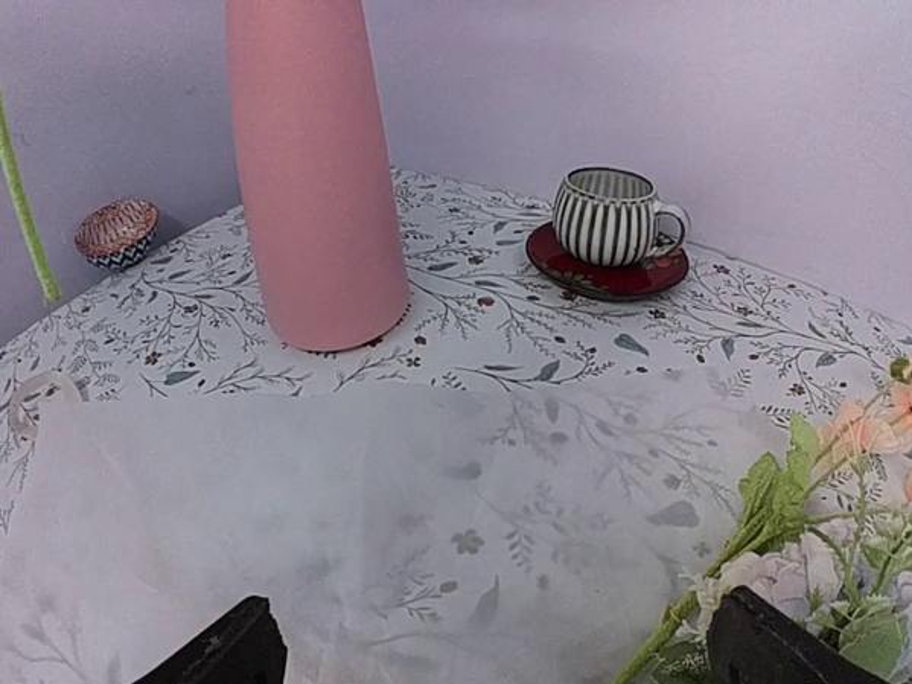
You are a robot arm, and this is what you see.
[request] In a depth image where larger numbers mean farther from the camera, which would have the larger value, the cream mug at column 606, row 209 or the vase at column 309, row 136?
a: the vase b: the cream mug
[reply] b
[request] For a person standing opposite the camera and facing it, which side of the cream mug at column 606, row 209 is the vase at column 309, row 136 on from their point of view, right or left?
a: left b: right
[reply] b
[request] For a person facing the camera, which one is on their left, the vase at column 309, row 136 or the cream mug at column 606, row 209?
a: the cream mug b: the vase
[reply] a
